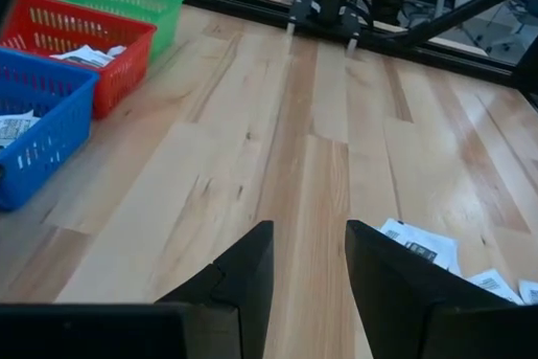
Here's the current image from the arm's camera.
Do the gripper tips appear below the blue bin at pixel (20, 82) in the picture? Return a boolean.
True.
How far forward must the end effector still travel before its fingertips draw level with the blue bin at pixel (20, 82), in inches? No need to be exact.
7 in ahead.
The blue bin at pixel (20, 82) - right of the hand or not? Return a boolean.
false
